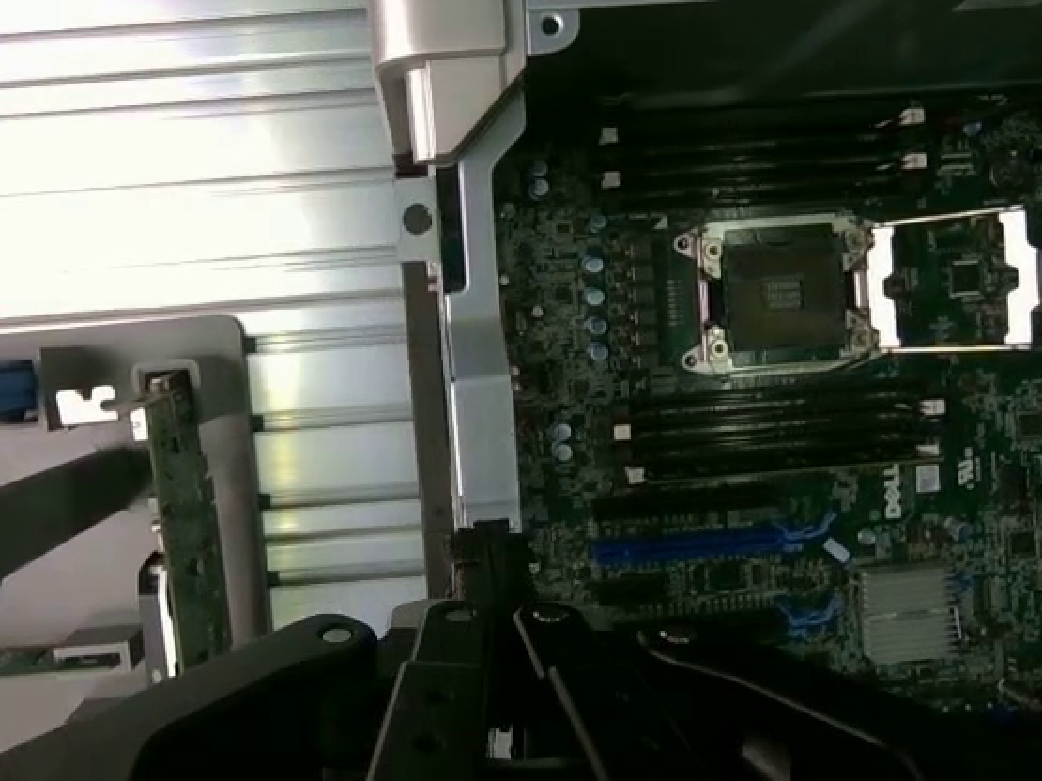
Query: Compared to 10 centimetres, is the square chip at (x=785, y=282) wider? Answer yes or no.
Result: No.
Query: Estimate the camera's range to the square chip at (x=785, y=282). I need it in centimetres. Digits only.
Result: 35.3
